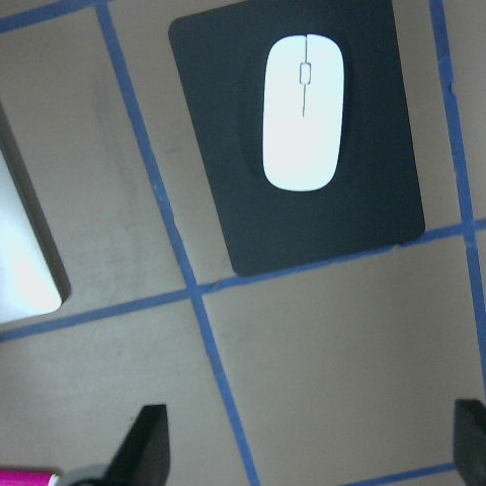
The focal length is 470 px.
1. how far do I still have to push forward to be even with the mouse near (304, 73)
(Unit: centimetres)
Around 19.7 cm forward.
2. vertical offset of the mouse from the tool axis in the gripper's frame, in centimetres?
Approximately 15.9 cm up.
